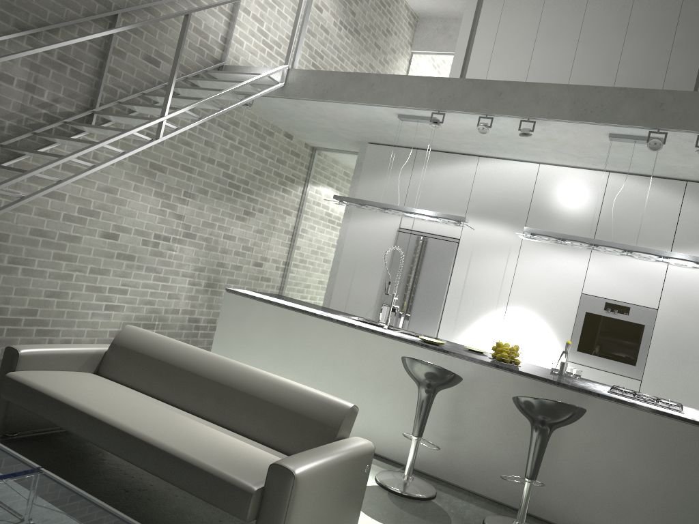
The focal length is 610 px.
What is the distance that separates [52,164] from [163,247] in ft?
7.70

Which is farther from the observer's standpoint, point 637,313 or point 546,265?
point 546,265

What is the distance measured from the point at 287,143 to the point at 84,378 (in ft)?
16.3

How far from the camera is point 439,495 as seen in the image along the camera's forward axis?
4318mm

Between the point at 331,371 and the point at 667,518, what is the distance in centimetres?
265

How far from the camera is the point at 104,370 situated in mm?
3962

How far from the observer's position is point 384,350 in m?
4.97

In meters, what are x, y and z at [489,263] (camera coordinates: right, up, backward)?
(1.52, -0.02, -6.58)

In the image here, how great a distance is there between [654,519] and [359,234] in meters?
4.37

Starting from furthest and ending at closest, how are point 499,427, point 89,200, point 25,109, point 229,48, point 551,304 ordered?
1. point 229,48
2. point 551,304
3. point 89,200
4. point 25,109
5. point 499,427

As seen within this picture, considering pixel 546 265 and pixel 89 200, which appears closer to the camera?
pixel 89 200

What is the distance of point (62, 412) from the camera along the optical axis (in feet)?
10.4

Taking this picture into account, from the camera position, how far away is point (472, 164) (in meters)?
6.80

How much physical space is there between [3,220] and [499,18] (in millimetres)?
7355

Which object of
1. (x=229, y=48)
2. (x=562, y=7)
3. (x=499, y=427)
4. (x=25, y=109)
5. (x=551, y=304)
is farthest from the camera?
(x=562, y=7)

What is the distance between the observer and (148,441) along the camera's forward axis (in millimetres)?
2891

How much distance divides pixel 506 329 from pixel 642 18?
194 inches

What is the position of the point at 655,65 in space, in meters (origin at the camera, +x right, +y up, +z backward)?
(4.06, 2.60, -8.03)

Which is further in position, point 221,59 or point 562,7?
point 562,7

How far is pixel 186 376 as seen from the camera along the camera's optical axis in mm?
3687

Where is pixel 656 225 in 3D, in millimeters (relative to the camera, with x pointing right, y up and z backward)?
(2979, 355, -5877)

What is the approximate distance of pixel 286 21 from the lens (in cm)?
752

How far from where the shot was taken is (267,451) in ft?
10.4
